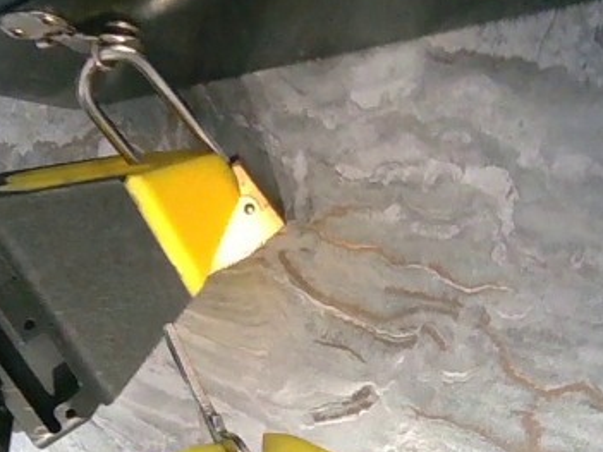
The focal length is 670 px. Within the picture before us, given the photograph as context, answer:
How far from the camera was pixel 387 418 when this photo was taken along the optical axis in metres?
0.182

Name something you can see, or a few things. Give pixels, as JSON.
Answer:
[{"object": "thin key", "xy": [198, 399]}]

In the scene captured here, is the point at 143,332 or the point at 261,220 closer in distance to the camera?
the point at 143,332

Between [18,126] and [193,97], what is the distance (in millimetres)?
139

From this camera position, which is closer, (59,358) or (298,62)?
(59,358)

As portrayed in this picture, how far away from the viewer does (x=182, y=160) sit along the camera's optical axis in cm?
18.0

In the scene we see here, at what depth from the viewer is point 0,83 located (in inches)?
9.11

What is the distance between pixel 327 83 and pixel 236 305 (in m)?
0.077

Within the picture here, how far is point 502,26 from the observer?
167 mm

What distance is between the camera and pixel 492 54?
16.8cm

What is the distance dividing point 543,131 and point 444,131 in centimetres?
2.5

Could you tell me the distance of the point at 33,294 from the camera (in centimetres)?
15.4

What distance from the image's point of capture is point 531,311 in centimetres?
15.9

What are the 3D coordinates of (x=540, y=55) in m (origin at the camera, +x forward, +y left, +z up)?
(0.161, -0.055, 0.039)

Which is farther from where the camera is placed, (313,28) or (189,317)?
(189,317)

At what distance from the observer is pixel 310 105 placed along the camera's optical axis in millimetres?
205

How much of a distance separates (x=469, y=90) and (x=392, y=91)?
23mm

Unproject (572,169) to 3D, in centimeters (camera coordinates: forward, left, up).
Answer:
(15.5, -6.0, 1.3)
